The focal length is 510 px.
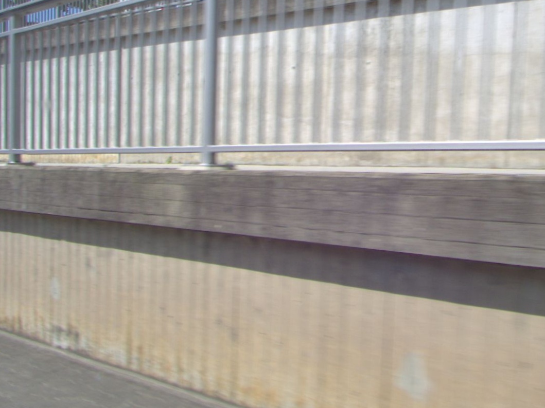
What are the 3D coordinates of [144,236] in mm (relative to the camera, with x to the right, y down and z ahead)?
(-819, 200, 3545)

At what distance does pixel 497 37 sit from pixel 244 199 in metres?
1.50

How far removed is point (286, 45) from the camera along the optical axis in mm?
2782

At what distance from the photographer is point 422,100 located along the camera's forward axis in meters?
5.92

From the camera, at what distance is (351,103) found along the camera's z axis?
6.61m

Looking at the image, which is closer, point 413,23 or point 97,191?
point 413,23

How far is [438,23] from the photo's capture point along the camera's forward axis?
2174mm

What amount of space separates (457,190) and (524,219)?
0.29 m

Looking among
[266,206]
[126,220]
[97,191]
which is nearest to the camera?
[266,206]

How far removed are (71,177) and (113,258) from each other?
65 cm

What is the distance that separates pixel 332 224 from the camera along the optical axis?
2.44 metres

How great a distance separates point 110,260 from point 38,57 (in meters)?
1.93

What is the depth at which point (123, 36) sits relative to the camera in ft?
11.8

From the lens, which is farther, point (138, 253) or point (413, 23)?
point (138, 253)

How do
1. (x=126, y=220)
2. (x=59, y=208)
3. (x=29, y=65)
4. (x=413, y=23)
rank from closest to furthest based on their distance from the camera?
(x=413, y=23) → (x=126, y=220) → (x=59, y=208) → (x=29, y=65)

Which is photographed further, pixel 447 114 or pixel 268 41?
pixel 447 114

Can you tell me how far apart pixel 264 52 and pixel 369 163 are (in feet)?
12.7

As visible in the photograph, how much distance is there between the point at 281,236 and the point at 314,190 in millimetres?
290

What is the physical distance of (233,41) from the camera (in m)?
3.02

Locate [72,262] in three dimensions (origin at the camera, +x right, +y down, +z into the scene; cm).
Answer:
(-147, 42, 416)

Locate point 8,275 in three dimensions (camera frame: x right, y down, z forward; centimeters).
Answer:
(-223, 58, 485)

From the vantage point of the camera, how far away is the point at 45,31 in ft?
14.6

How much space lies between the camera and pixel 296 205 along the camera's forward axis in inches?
101
